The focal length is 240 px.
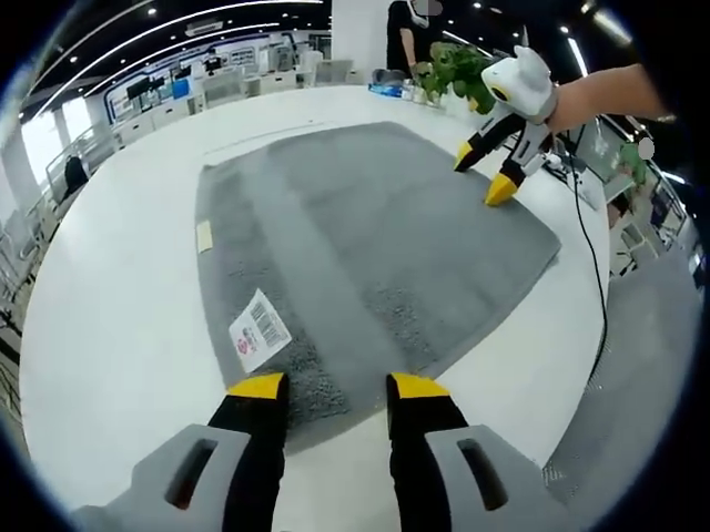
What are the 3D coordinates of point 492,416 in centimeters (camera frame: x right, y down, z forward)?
(9.2, 9.3, 10.7)

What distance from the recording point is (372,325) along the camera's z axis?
0.454 feet

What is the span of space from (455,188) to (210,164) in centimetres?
35.4

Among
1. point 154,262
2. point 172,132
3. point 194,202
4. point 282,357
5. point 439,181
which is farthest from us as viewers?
point 172,132

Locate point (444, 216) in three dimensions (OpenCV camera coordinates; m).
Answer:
(0.097, -0.054, 0.217)

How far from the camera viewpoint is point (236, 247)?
6.93 inches

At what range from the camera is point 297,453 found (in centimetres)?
9.6

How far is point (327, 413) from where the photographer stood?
10.5cm

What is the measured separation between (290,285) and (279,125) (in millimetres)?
411

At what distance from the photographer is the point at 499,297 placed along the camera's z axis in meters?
0.160

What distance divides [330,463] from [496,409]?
10.8 centimetres

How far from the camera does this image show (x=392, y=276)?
0.162 meters

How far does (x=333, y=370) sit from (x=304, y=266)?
76 millimetres

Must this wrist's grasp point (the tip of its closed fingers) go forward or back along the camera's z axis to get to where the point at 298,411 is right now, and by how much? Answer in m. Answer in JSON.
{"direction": "back", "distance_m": 0.020}

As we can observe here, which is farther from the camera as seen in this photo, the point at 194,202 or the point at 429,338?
the point at 194,202

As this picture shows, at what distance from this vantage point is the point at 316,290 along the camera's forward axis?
5.99 inches

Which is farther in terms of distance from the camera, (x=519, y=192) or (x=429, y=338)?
(x=519, y=192)

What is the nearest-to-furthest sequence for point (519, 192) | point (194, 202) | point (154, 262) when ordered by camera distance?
point (154, 262), point (194, 202), point (519, 192)

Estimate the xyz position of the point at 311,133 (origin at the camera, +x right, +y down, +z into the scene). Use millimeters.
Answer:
(-61, -228, 342)

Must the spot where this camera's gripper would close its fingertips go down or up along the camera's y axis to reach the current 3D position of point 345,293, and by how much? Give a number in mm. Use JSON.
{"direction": "up", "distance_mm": 36}

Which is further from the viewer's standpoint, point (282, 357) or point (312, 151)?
point (312, 151)

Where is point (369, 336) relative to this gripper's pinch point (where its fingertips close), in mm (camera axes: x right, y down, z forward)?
(16, -12, 10)

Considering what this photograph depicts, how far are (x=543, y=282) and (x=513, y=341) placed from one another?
93mm

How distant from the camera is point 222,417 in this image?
0.213 ft

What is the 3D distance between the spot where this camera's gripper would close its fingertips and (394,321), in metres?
0.040

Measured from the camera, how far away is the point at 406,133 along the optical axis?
0.376 metres
